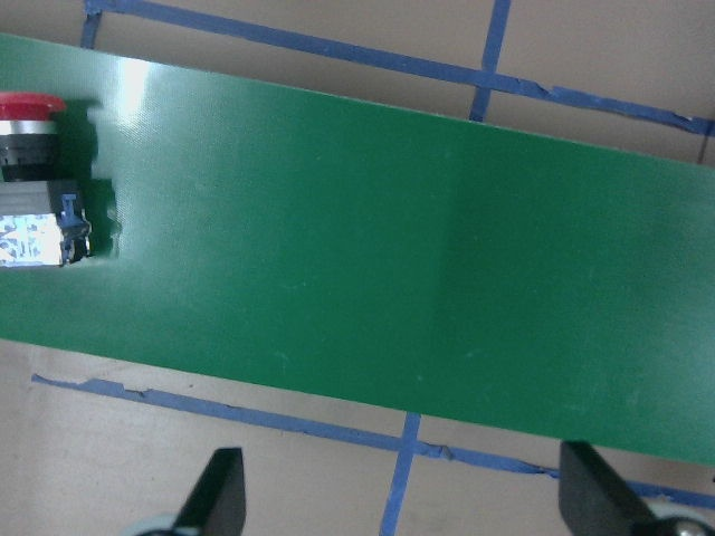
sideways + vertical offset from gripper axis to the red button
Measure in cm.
left 16.7 centimeters, up 12.2 centimeters
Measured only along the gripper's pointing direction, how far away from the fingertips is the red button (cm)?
8.7 centimeters
